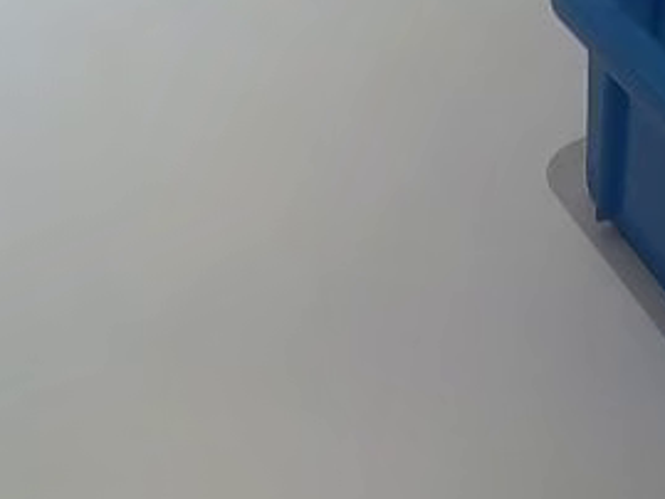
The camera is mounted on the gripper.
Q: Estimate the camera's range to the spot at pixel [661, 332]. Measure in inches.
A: Its depth is about 9.4 in.
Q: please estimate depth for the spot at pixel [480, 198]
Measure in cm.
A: The spot at pixel [480, 198] sits about 27.8 cm away.
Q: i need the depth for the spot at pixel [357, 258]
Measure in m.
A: It's roughly 0.271 m from the lens.
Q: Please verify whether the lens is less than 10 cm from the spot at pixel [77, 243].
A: No
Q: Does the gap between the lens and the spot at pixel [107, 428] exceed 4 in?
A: Yes
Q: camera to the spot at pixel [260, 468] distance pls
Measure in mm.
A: About 234 mm.
